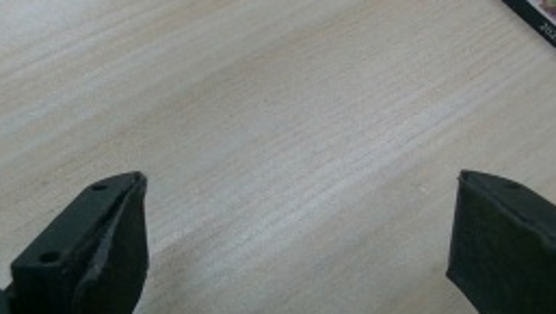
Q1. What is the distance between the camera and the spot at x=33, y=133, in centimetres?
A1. 13.2 centimetres.

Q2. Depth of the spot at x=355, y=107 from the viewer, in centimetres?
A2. 14.0 centimetres.

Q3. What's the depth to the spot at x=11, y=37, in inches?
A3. 5.8 inches.

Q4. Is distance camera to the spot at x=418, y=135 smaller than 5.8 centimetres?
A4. No.

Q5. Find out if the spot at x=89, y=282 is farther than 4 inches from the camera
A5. No.

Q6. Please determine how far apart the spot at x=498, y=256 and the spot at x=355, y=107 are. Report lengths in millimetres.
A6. 70 millimetres.

